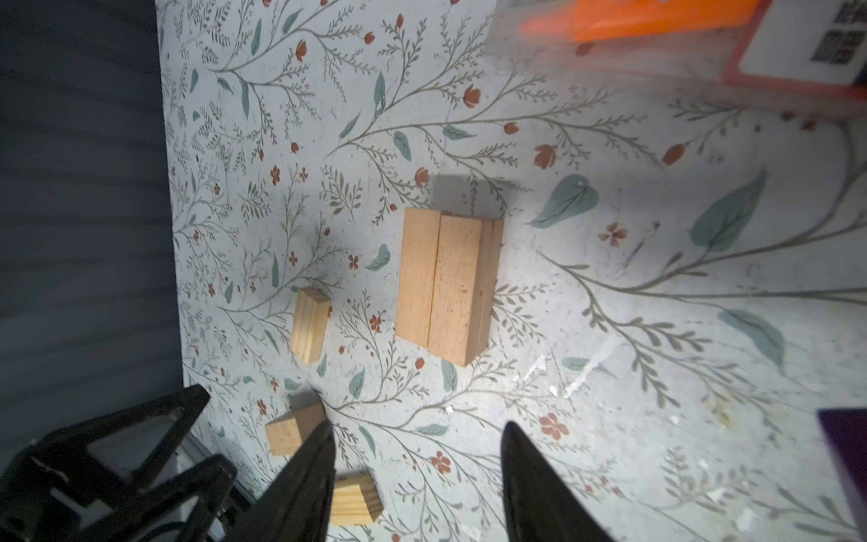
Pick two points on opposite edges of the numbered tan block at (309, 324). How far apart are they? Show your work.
Real size: about 6.4 cm
Endpoints: (303, 362), (315, 288)
Size in the image = sqrt((315 - 303)^2 + (362 - 288)^2) = 75 px
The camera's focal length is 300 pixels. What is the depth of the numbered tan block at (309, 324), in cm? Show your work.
Depth = focal length * real size / size in the image = 300 * 6.4 / 75 = 25.6 cm
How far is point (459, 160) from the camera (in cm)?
18.6
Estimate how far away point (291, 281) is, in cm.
30.0
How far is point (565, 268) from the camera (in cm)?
15.8
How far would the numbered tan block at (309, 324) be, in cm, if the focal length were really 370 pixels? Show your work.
Depth = focal length * real size / size in the image = 370 * 6.4 / 75 = 31.6 cm
